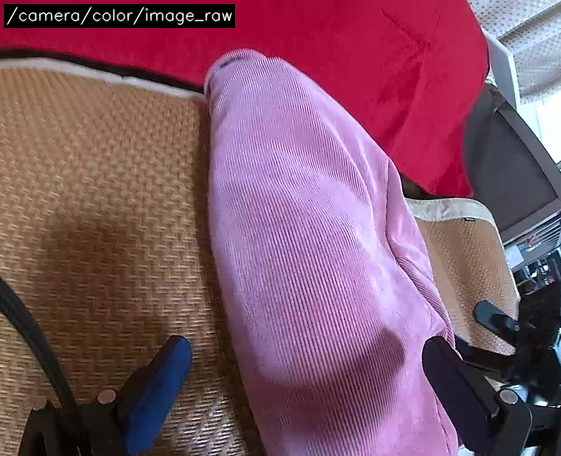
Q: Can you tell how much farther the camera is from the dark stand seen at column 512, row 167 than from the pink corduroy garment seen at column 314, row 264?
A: Approx. 22.9 in
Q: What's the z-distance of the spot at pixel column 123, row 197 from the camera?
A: Approx. 6.4 in
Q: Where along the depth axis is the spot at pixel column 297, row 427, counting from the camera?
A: Approx. 3.8 in
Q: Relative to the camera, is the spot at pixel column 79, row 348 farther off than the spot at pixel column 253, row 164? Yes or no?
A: No
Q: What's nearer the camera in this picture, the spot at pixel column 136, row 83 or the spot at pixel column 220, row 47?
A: The spot at pixel column 136, row 83
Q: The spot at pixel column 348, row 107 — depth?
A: Approx. 16.6 in
